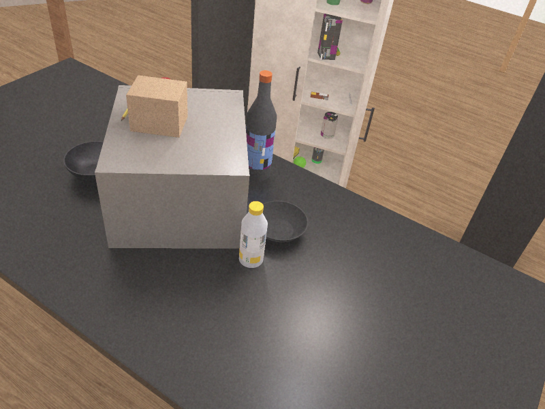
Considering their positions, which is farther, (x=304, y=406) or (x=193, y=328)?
(x=193, y=328)

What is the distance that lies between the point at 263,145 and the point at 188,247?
327mm

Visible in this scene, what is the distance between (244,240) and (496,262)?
621mm

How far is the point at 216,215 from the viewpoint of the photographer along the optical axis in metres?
1.10

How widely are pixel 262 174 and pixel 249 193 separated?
67 mm

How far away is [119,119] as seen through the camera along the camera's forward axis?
3.730 feet

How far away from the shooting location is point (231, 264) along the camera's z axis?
114.4 cm

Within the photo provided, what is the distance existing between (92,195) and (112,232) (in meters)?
0.20

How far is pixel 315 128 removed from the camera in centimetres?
260.1

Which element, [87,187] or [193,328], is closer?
[193,328]

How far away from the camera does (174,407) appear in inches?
35.89

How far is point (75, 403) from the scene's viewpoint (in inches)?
66.01

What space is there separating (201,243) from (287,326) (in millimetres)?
282

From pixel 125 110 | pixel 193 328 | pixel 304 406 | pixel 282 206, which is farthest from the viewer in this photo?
pixel 282 206

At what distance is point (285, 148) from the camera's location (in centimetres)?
254.5

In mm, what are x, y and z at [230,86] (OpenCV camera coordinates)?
(-209, -591, 2525)

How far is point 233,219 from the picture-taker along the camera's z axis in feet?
3.66

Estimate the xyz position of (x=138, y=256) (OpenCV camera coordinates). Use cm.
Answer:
(-30.1, 11.7, 113.4)

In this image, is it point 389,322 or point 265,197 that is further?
point 265,197

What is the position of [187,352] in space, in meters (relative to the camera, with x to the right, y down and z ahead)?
(-0.163, 0.285, 0.970)

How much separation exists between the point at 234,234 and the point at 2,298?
127.6 centimetres

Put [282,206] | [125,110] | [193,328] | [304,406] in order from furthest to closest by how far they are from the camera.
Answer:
[282,206]
[125,110]
[193,328]
[304,406]

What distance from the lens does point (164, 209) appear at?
1078 mm
